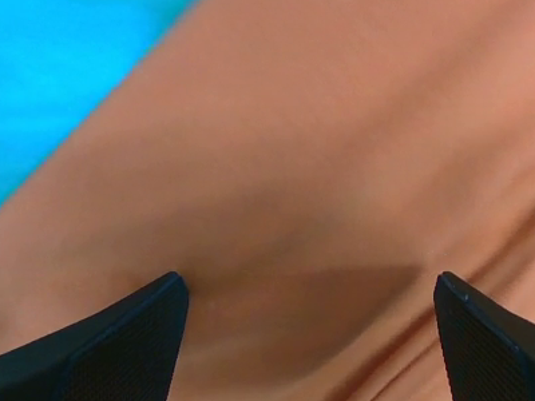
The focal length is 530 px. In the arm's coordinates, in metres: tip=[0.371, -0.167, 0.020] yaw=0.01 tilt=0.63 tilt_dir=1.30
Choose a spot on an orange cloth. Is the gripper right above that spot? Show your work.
Orange cloth: pixel (492, 88)
Spot straight below the gripper: (304, 267)
Error right in the image ~ 0.057 m
Error up in the image ~ 0.051 m
Image right, in the arm's axes = (cos(yaw), sin(yaw)) = (cos(0.01), sin(0.01)) = (1.000, 0.010)
Image up, in the arm's axes = (-sin(yaw), cos(yaw)) = (-0.010, 1.000)
Move = error right * image right + error up * image up = 0.057 * (1.000, 0.010) + 0.051 * (-0.010, 1.000) = (0.056, 0.052) m
New position = tip + move = (0.371, -0.167) + (0.056, 0.052) = (0.427, -0.115) m
Distance to move = sqrt(0.056**2 + 0.052**2) = 0.076 m
Lined up (within 0.02 m)? 0.076 >= 0.02, so no
